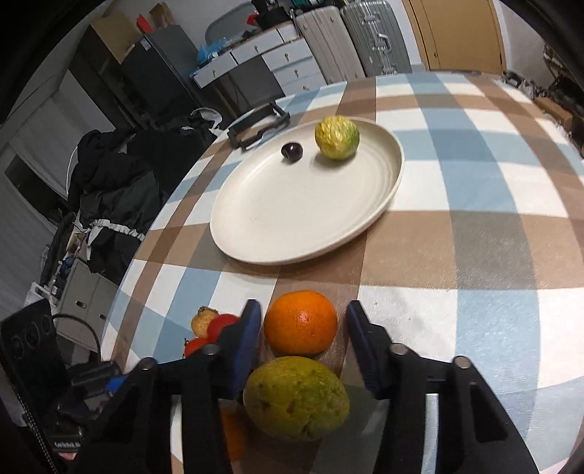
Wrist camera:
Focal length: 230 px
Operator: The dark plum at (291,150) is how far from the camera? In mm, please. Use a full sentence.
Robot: In camera coordinates, the dark plum at (291,150) has a depth of 239 millimeters.
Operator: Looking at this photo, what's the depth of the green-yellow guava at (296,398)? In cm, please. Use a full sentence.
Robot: The green-yellow guava at (296,398) is at a depth of 8.0 centimeters.
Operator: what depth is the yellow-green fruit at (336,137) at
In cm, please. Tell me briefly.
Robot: The depth of the yellow-green fruit at (336,137) is 18.3 centimeters.
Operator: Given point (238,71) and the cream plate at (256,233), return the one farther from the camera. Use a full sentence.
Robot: Comparing point (238,71) with the cream plate at (256,233), the object at greater depth is point (238,71).
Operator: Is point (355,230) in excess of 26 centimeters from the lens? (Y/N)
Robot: N.
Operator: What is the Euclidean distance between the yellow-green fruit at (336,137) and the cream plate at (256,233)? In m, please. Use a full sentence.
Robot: As the crow flies, the yellow-green fruit at (336,137) to the cream plate at (256,233) is 0.118 meters.
